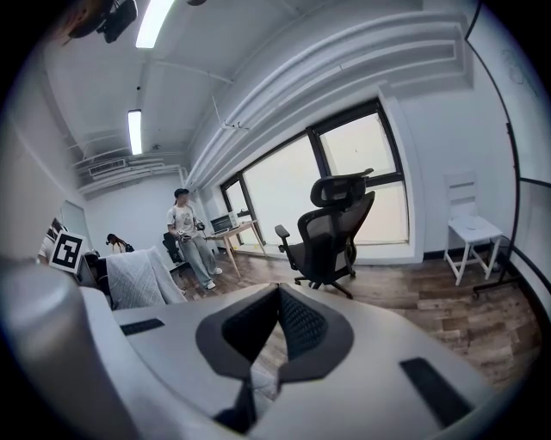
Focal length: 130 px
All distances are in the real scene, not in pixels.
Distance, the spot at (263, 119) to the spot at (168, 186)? 11 ft
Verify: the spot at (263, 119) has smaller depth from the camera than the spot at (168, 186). Yes
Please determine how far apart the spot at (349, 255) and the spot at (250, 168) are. 7 ft
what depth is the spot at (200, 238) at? 6 ft
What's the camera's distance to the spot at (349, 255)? 3 ft
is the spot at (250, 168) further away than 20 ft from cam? No
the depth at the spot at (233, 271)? 7 ft
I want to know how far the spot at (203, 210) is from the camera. 11 ft
